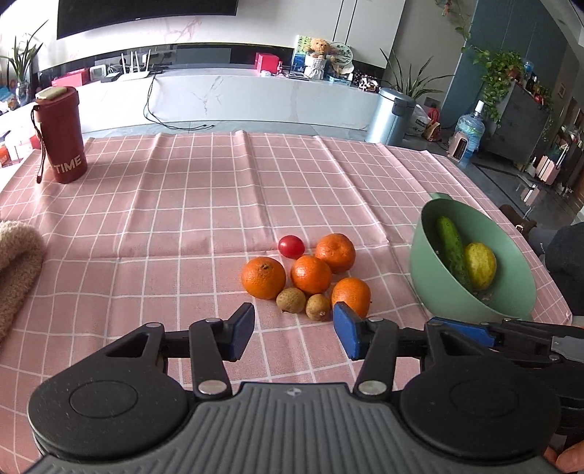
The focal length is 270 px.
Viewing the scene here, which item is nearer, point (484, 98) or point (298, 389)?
point (298, 389)

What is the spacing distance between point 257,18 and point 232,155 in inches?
59.58

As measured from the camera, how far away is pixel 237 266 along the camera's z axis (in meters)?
0.290

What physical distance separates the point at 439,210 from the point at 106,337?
0.419 m

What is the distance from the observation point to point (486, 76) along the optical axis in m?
1.761

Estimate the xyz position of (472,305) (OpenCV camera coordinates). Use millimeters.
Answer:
(171, 59, 215)

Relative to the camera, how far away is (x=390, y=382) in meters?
0.061

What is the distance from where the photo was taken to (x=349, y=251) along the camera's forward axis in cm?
29.0

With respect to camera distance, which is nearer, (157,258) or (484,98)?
(157,258)

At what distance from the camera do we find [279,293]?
26.2 cm

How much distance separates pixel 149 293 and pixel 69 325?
0.322 ft

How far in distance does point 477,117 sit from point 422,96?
56.6 cm

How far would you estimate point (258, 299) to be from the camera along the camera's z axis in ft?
0.878

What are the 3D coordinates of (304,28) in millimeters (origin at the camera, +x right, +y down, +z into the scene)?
(73, -1428, 1391)

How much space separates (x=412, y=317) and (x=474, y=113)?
254.8 centimetres

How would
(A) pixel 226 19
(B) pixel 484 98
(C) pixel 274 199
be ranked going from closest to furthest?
(C) pixel 274 199 < (A) pixel 226 19 < (B) pixel 484 98

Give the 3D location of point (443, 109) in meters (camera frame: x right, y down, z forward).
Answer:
(1.435, -1.281, 2.082)

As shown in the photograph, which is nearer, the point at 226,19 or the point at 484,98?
the point at 226,19

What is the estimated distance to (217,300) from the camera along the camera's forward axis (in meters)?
0.257

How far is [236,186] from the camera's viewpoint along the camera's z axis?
39.3cm

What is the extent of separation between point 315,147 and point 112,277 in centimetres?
44.7

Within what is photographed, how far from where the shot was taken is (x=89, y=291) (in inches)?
8.84

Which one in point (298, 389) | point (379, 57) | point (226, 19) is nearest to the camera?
point (298, 389)
